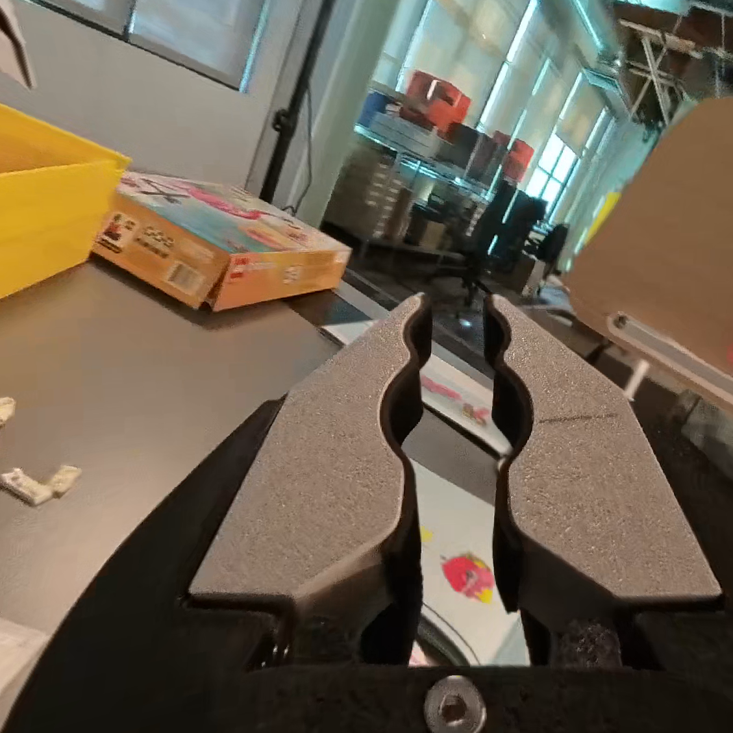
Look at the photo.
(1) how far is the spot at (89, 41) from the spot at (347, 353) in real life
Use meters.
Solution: 3.36
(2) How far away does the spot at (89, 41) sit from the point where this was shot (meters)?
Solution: 2.78
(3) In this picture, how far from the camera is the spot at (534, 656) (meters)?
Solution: 0.27
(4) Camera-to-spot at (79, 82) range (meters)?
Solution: 2.85
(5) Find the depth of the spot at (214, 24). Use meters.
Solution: 3.18
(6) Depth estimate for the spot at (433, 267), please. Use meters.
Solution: 4.83
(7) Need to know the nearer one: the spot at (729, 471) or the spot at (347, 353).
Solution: spot at (347, 353)
